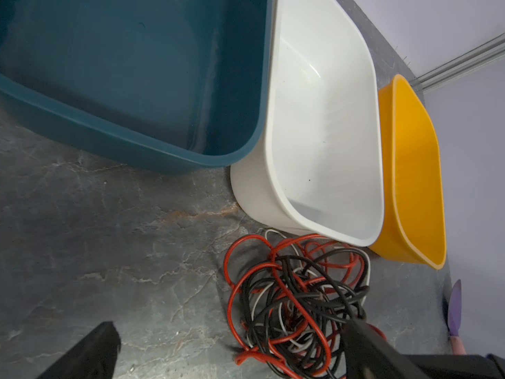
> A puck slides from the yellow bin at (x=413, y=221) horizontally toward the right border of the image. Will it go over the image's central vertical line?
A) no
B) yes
A) no
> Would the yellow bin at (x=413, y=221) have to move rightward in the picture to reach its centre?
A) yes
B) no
B) no
